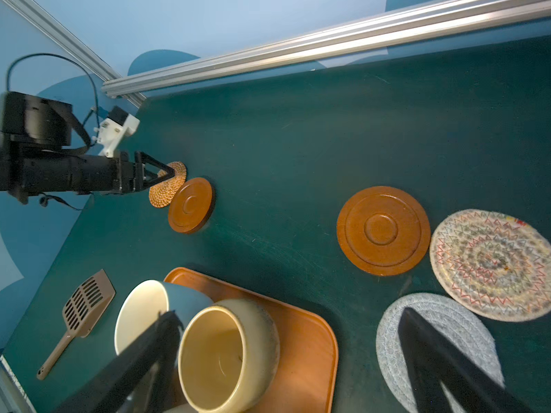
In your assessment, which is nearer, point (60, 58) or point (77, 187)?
point (77, 187)

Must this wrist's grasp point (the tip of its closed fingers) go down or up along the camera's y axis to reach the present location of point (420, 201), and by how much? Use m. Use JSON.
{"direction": "up", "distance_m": 0.051}

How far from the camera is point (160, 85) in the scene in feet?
1.957

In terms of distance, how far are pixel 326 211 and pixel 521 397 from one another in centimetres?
24.5

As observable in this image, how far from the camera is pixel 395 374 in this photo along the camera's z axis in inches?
9.65

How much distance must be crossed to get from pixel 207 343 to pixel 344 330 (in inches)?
6.42

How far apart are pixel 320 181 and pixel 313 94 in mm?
183

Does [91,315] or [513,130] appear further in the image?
[91,315]

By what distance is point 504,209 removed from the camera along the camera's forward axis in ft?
0.824

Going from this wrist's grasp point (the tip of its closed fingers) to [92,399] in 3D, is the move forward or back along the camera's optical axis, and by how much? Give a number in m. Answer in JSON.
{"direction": "back", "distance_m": 0.036}

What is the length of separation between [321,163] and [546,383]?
0.314 m

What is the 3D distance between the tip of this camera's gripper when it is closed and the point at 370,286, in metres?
0.225

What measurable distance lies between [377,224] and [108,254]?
0.563 metres

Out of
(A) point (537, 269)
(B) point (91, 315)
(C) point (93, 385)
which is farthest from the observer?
(B) point (91, 315)

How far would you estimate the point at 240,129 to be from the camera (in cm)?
49.5

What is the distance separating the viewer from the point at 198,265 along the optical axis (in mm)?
414

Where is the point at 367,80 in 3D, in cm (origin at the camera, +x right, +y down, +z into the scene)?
(16.4, -21.0, 39.4)

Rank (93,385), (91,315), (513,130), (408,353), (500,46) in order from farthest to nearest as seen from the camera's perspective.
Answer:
(91,315), (500,46), (513,130), (408,353), (93,385)

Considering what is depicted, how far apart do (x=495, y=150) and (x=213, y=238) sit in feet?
1.392

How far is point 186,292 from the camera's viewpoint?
31.2 centimetres

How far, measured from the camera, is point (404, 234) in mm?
282

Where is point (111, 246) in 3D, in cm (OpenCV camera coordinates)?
(-36.9, 8.3, 54.6)

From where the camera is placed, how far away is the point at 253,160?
1.461ft

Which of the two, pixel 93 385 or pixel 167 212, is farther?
pixel 167 212

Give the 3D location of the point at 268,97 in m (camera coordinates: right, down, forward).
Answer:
(-0.014, -0.223, 0.494)

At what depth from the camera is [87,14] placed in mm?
530

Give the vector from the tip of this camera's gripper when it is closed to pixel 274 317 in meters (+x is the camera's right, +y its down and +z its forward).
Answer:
(-0.003, 0.093, 0.223)
